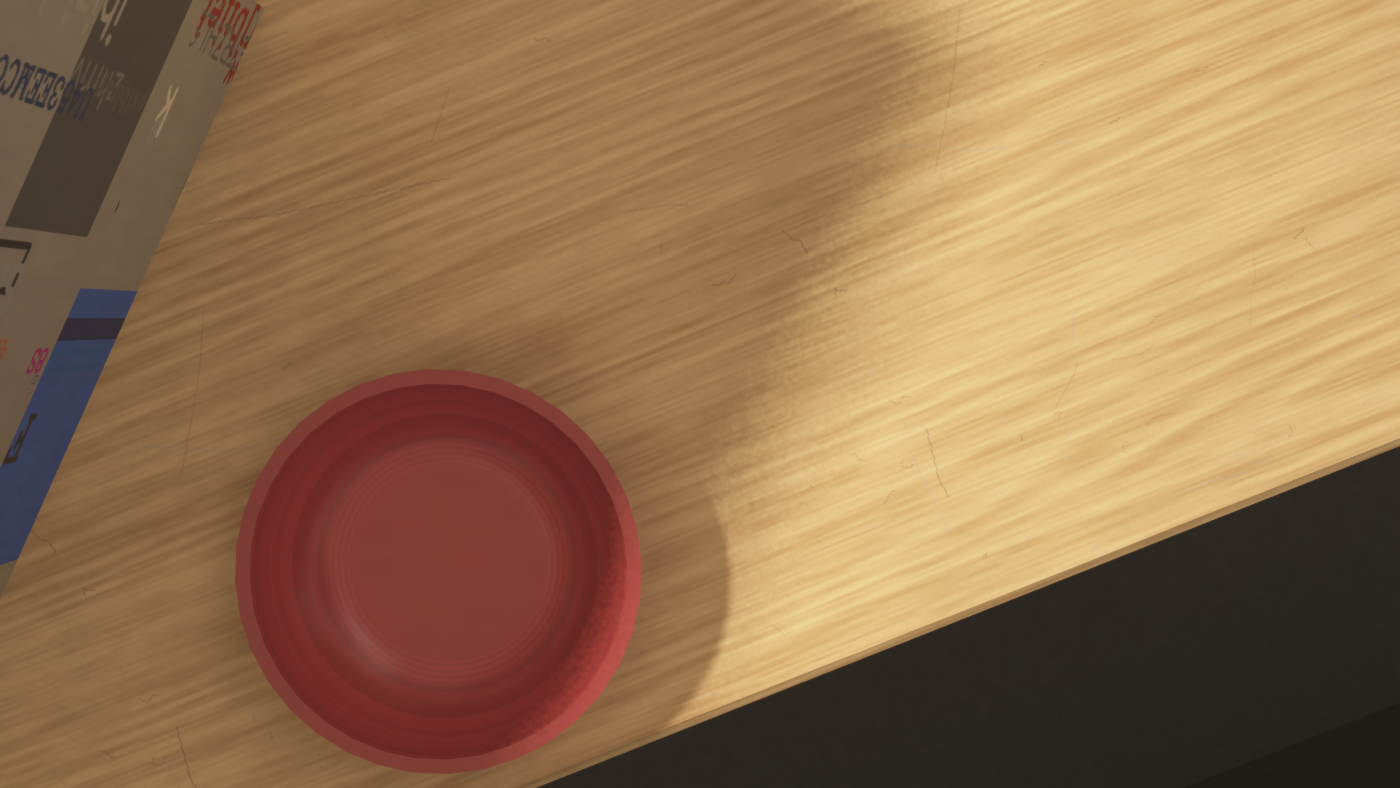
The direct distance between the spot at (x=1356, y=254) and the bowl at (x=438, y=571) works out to 207 mm.
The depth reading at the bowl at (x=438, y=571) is 422 mm.
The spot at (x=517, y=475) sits 421 mm from the camera.
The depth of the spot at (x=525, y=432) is 413 mm.
